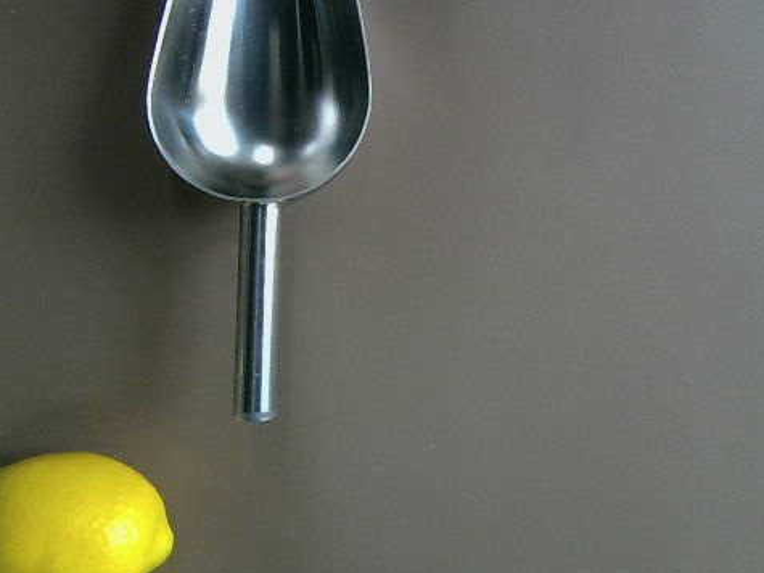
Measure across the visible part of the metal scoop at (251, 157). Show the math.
Real size: about 7.9 cm
Opposite edges: (152, 135), (332, 176)
Size in pixels = sqrt((332 - 152)^2 + (176 - 135)^2) = 185 px
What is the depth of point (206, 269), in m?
0.372
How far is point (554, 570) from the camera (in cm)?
39.4
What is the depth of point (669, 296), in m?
0.390
